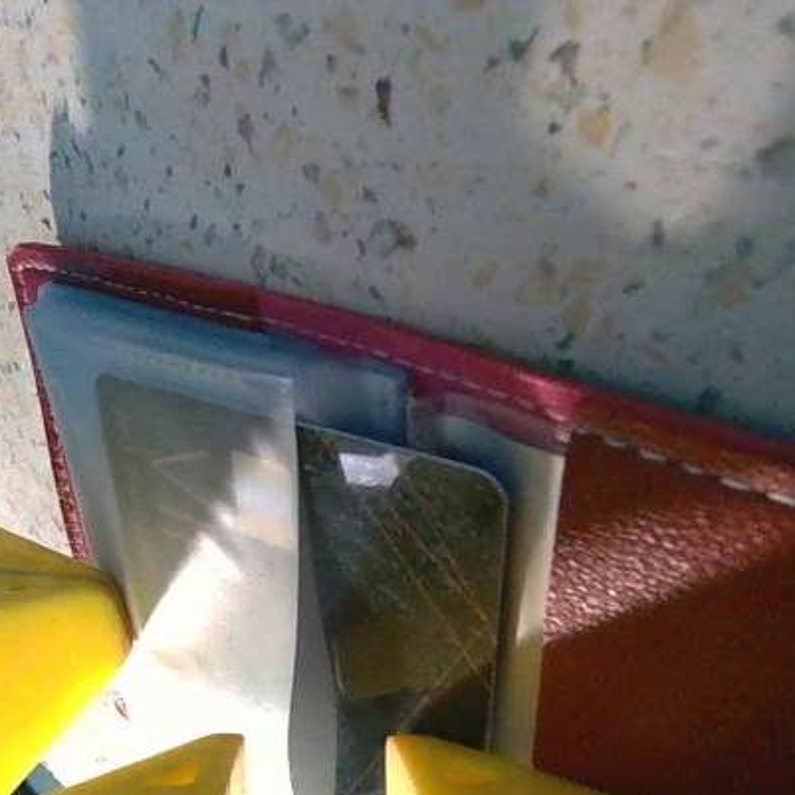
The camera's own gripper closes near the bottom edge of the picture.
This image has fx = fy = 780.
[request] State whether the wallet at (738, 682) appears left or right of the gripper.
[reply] The answer is right.
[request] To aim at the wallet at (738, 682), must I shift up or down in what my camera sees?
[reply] The gripper should go up.
